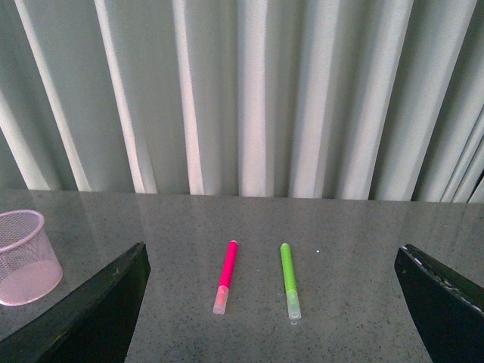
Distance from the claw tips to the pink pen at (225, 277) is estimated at 13.8 in.
